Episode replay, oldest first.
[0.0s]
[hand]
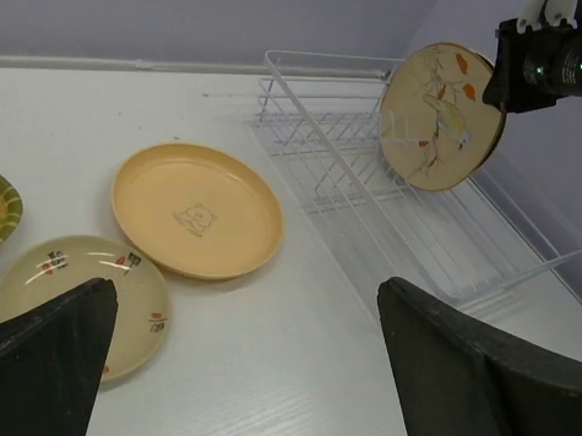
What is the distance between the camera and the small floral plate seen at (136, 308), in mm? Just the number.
442
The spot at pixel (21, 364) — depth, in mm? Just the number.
91
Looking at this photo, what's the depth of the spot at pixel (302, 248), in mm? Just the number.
586
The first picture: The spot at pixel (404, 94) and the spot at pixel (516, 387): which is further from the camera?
spot at pixel (404, 94)
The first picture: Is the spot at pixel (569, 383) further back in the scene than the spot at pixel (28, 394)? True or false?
false
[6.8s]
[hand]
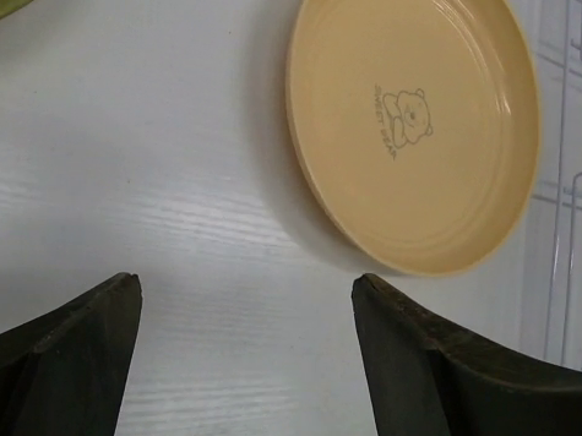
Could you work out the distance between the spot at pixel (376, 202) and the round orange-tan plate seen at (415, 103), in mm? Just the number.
71
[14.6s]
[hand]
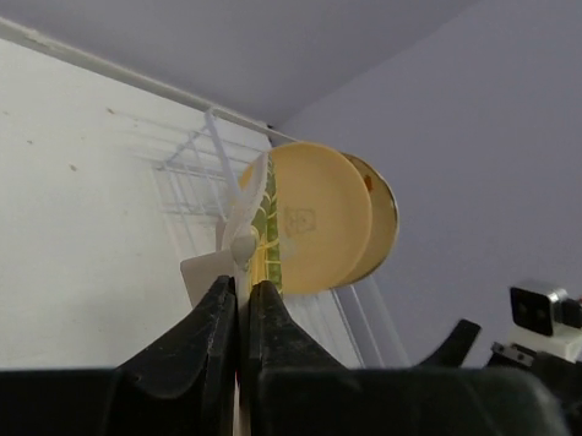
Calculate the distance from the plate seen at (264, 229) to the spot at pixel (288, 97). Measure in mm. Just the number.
836
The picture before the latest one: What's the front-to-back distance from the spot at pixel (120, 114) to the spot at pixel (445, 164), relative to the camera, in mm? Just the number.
103
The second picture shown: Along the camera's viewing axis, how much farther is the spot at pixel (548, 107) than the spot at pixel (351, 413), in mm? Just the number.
112
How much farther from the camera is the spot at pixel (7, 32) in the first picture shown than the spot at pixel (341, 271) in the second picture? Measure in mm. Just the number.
323
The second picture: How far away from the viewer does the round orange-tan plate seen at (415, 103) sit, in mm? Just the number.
305
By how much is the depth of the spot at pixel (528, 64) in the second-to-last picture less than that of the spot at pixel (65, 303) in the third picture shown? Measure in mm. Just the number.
72
